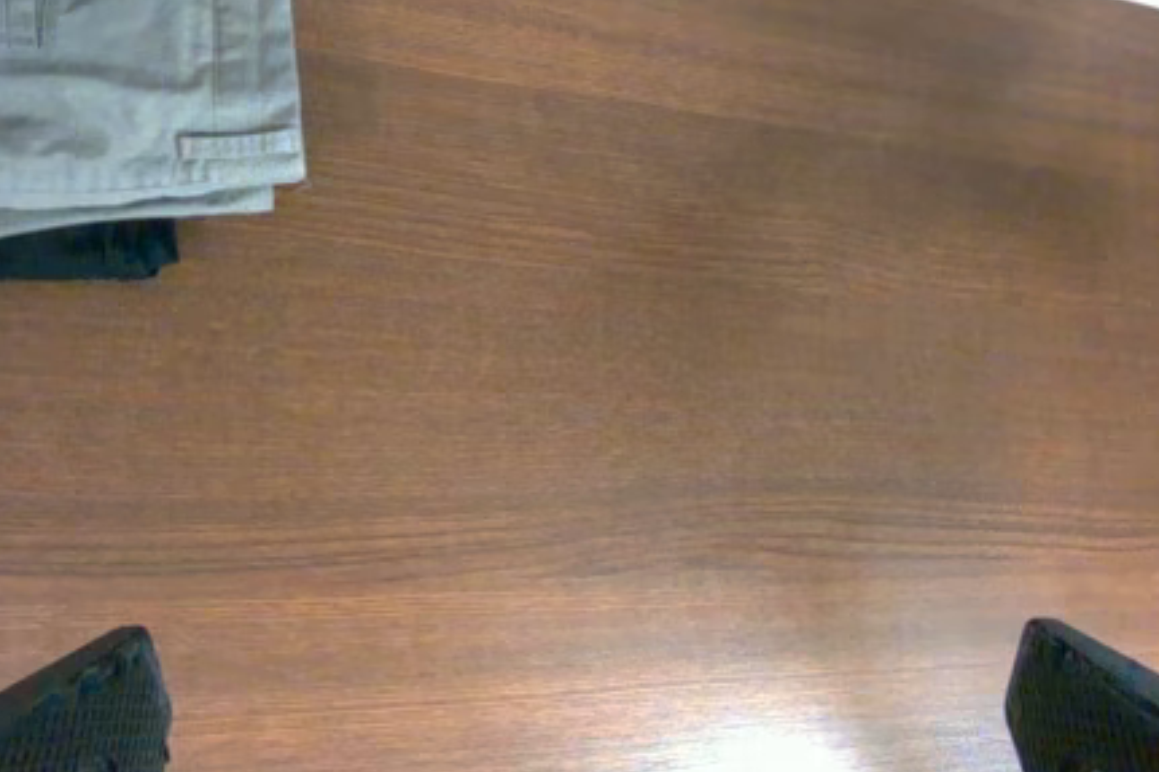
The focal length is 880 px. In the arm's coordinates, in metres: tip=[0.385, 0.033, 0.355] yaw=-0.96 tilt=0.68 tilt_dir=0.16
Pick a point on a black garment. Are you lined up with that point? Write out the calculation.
Black garment: pixel (98, 251)
Spot straight below the gripper: (351, 529)
Error right in the image ≈ -0.122 m
Error up in the image ≈ 0.128 m
Image right, in the arm's axes = (cos(yaw), sin(yaw)) = (cos(-0.96), sin(-0.96)) = (0.574, -0.819)
Image up, in the arm's axes = (-sin(yaw), cos(yaw)) = (0.819, 0.574)
Move = error right * image right + error up * image up = -0.122 * (0.574, -0.819) + 0.128 * (0.819, 0.574) = (0.035, 0.173) m
Target = tip + move = (0.385, 0.033) + (0.035, 0.173) = (0.420, 0.206) m
Distance to move = sqrt(0.035^2 + 0.173^2) = 0.177 m
Lined up (within 0.02 m)? 0.177 >= 0.02, so no
